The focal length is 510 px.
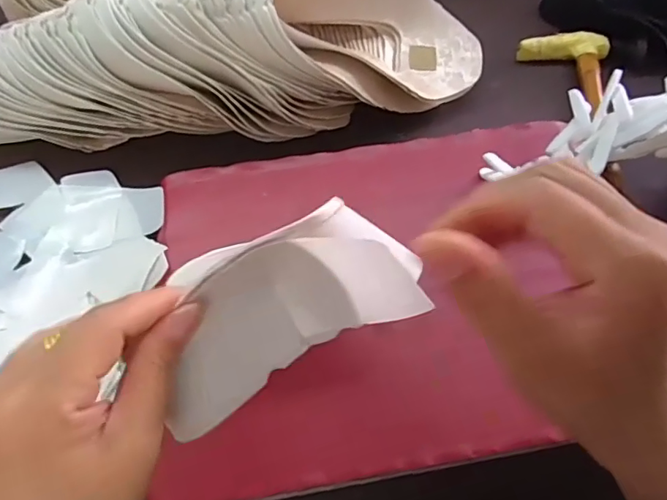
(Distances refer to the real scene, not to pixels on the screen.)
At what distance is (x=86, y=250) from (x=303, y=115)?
0.797 feet

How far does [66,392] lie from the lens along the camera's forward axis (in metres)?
0.171

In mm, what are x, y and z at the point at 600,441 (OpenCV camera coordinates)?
(100, 72, 189)

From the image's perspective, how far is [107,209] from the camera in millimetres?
491

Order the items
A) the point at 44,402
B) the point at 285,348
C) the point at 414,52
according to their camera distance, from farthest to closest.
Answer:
the point at 414,52
the point at 285,348
the point at 44,402

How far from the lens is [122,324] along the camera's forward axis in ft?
0.626

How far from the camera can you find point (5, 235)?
466 mm

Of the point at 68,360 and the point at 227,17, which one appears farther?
the point at 227,17

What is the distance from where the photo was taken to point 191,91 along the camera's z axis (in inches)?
18.40

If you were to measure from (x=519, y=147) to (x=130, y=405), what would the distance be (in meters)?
0.405

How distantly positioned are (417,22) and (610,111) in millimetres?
229

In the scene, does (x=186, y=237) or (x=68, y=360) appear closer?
(x=68, y=360)

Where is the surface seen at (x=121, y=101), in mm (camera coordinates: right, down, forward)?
(-198, -139, 471)

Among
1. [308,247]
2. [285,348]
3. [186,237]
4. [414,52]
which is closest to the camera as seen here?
[308,247]

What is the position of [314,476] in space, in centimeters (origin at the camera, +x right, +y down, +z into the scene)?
(-1.3, 15.4, 34.3)

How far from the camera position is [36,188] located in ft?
1.647

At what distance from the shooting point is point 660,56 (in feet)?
1.874

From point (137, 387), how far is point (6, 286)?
0.329 meters

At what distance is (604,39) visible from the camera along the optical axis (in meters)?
0.584

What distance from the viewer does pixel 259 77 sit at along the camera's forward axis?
0.470m

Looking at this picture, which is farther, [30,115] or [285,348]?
[30,115]

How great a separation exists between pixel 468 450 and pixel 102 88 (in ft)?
1.427

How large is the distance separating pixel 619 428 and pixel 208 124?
1.467ft
